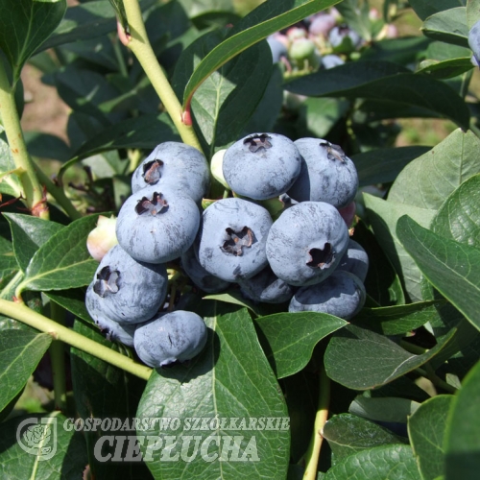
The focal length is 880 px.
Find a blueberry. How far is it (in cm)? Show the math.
Location: (306, 243)
Edges: (280, 277), (333, 206)
Apparent size = sqrt((333 - 280)**2 + (277 - 206)**2) = 89 px
True size ~ 1.8 cm
Distance = focal length * true size / apparent size = 880 * 1.8 / 89 = 17.8 cm
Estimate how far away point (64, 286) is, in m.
0.205
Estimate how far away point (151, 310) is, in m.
0.184
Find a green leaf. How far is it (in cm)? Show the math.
Location: (385, 87)
Edges: (289, 82), (464, 103)
Apparent size = sqrt((464 - 289)**2 + (103 - 82)**2) = 176 px
True size ~ 5.2 cm
Distance = focal length * true size / apparent size = 880 * 5.2 / 176 = 26.0 cm
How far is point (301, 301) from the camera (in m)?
0.188
